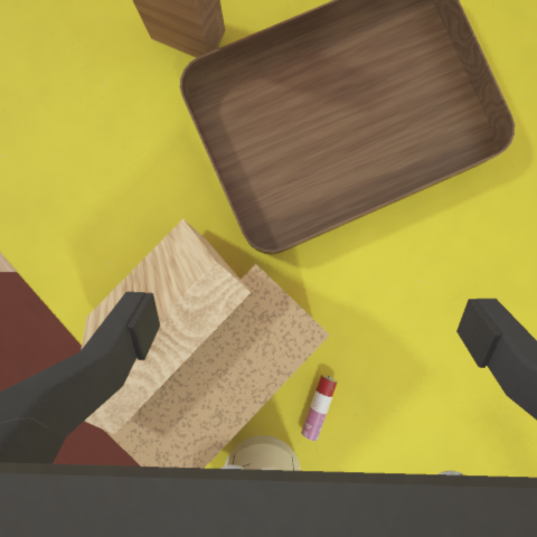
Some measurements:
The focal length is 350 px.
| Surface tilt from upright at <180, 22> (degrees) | 0 deg |
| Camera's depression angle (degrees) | 88 deg |
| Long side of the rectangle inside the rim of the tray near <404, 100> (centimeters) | 23.1 centimeters |
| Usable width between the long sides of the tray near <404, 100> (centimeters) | 16.3 centimeters |
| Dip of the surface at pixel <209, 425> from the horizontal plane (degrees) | 0 deg |
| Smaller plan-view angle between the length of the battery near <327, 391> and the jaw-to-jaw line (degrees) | 71 deg |
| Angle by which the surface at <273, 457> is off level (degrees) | 90 deg |
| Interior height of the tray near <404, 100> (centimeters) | 2.3 centimeters |
